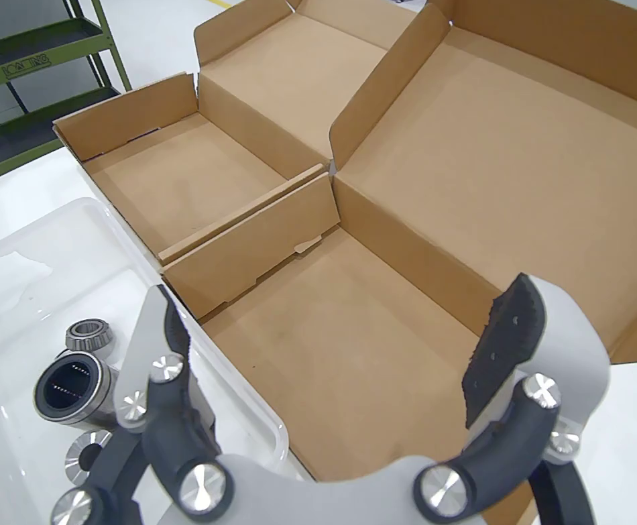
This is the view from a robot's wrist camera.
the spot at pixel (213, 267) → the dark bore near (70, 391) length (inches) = 6
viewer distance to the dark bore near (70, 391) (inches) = 10
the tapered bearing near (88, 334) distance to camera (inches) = 12
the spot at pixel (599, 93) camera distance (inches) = 10
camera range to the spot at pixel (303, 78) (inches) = 18
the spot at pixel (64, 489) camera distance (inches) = 10
